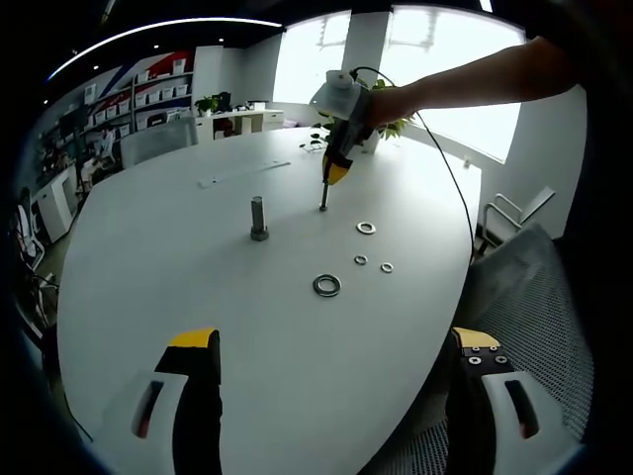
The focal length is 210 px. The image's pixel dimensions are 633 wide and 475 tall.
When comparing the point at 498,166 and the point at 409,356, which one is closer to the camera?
the point at 409,356

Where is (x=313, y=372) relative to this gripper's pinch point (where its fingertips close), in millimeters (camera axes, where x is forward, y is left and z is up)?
(60, 19, -68)

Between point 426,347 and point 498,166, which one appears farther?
point 498,166

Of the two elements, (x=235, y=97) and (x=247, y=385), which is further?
(x=235, y=97)

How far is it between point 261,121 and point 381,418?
363.0 cm

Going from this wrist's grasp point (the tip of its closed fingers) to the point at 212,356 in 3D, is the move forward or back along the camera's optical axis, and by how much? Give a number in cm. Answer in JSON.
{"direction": "back", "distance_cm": 4.2}

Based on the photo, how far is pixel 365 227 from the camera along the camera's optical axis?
15.22 inches

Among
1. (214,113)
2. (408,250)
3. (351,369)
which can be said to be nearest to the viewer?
(351,369)

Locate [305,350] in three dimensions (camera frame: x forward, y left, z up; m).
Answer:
(0.194, 0.024, -0.111)

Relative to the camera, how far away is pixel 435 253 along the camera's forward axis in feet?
1.146

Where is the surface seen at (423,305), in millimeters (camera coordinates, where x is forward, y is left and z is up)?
(256, -130, -86)

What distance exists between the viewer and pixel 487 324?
0.205 metres

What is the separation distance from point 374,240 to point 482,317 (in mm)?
220

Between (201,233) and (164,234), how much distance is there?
0.082 m

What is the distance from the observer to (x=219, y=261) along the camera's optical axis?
271 millimetres

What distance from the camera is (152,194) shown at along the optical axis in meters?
0.407

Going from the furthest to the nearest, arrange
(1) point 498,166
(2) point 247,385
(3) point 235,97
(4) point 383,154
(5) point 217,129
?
1. (3) point 235,97
2. (5) point 217,129
3. (1) point 498,166
4. (4) point 383,154
5. (2) point 247,385

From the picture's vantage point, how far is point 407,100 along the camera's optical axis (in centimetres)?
24.7

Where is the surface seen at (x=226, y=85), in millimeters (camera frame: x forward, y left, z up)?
(3590, 2507, 3835)

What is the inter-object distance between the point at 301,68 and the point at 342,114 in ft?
13.243

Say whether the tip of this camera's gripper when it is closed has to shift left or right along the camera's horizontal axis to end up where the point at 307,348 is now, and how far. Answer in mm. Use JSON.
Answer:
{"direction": "left", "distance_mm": 26}

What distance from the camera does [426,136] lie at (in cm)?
203.7

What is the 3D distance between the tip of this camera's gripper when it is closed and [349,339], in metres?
0.107

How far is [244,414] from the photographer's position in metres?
0.129

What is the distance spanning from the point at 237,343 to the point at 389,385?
161 millimetres

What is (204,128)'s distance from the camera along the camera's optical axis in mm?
2137

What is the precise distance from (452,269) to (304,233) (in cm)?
26.8
